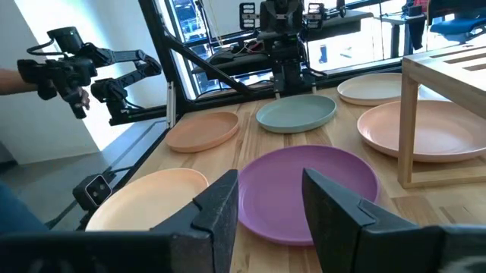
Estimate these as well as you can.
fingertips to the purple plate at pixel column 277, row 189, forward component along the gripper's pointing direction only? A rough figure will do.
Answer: 23 centimeters.
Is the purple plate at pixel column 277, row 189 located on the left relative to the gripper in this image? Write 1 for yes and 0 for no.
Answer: 0
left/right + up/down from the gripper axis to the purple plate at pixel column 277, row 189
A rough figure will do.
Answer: 3 centimeters right, 15 centimeters down.
